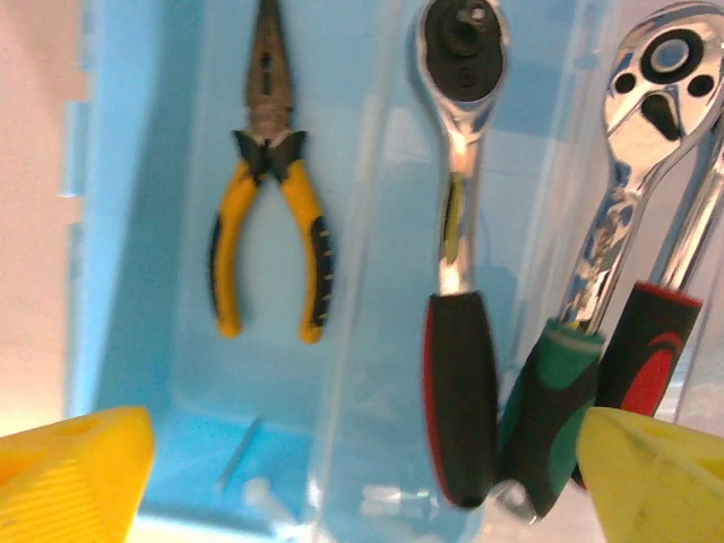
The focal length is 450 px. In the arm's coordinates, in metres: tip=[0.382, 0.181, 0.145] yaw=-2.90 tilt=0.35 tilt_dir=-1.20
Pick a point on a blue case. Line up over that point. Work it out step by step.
Blue case: at (136, 339)
Where the gripper would land: (376, 310)
Error right in the image ~ -0.102 m
Error up in the image ~ -0.009 m
Image right, in the arm's axes = (cos(yaw), sin(yaw)) = (cos(-2.90), sin(-2.90)) = (-0.971, -0.239)
Image up, in the arm's axes = (-sin(yaw), cos(yaw)) = (0.239, -0.971)
Move = error right * image right + error up * image up = -0.102 * (-0.971, -0.239) + (-0.009) * (0.239, -0.971) = (0.097, 0.033) m
New position = tip + move = (0.382, 0.181) + (0.097, 0.033) = (0.479, 0.214) m
Distance to move = sqrt(0.097**2 + 0.033**2) = 0.102 m
Lined up already (within 0.02 m)? 0.102 >= 0.02, so no
